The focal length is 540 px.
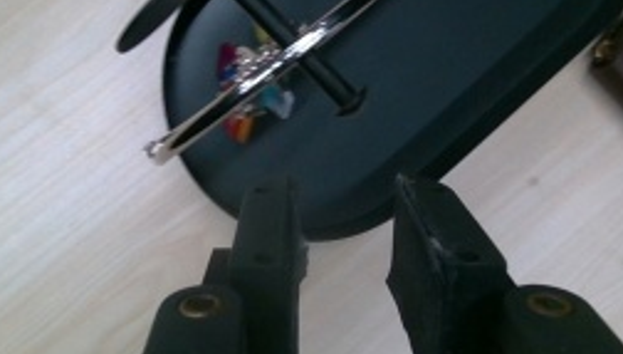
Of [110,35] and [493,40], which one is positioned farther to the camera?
[493,40]

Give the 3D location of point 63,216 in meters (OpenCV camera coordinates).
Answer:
(-0.131, 0.021, 0.277)

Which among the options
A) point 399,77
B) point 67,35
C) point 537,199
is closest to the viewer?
point 67,35

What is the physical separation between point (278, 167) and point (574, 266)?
19.2 cm

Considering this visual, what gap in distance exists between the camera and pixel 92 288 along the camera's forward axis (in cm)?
28.3

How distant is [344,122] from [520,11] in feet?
0.39

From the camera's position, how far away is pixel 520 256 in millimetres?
324

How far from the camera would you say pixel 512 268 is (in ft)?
1.06

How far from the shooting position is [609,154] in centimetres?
32.7

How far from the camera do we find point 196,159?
11.18 inches

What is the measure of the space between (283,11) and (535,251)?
0.668 feet

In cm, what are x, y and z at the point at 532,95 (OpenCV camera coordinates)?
(12.7, -4.7, 31.2)

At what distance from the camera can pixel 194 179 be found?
0.28 m

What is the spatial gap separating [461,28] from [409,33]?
3.0 centimetres

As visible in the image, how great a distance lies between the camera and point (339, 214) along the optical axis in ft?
0.99

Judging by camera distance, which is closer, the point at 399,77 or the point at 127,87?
the point at 127,87

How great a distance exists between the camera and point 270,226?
0.289 feet
